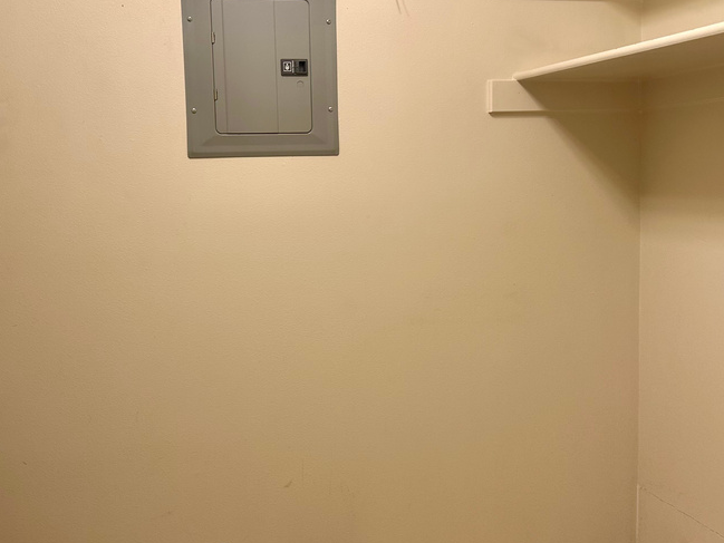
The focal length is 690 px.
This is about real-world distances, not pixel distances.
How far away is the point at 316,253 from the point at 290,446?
531mm

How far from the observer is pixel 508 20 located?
194 cm

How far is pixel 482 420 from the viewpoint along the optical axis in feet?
6.68

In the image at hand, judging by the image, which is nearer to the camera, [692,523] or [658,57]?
[658,57]

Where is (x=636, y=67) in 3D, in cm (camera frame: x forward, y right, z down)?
(180, 70, -52)

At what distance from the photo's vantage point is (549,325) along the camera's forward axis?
2.06m

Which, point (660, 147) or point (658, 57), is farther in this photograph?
point (660, 147)

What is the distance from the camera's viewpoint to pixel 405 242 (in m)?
1.92

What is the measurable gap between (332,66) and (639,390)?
132 cm

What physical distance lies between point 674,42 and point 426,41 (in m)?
0.66

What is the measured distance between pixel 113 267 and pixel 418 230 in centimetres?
82

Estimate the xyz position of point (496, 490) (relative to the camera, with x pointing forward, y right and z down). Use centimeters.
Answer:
(206, 39, 63)

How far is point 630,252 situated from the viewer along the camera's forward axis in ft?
6.91

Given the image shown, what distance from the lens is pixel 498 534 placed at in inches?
81.8

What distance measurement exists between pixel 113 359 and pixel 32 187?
478 millimetres

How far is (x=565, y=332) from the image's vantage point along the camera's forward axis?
208 centimetres

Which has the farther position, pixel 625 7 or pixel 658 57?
pixel 625 7

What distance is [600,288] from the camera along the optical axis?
2.09m

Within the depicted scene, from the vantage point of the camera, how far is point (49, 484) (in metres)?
1.73

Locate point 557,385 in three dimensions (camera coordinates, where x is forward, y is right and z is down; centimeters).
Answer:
(209, 57, 33)

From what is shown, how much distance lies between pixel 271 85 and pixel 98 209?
55cm
